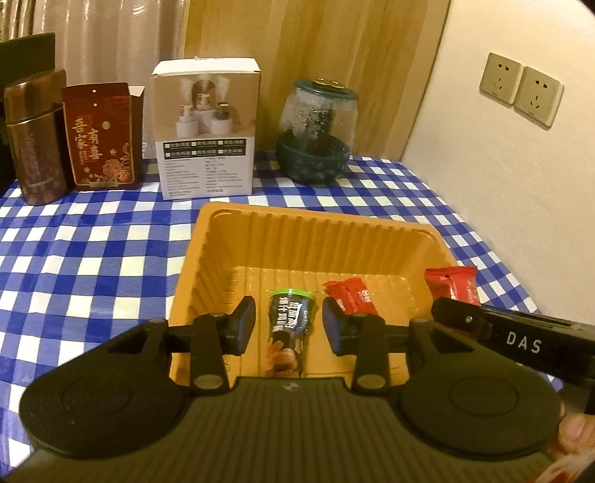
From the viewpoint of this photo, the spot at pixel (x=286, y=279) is 0.296 meters away.
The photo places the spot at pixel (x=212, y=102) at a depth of 0.297 meters.
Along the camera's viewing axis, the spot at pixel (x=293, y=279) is 0.299 meters out.
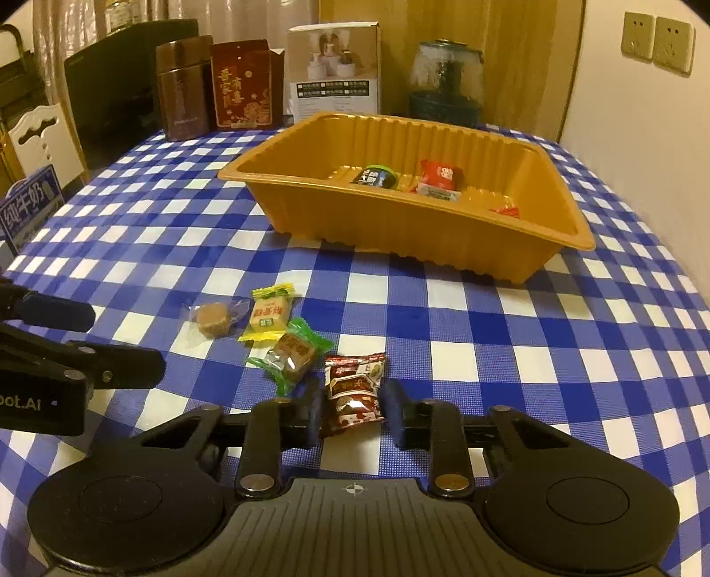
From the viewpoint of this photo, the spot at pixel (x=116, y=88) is 0.553 meters away.
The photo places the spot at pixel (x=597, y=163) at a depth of 0.439 meters.
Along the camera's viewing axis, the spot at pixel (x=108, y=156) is 0.684 meters out.
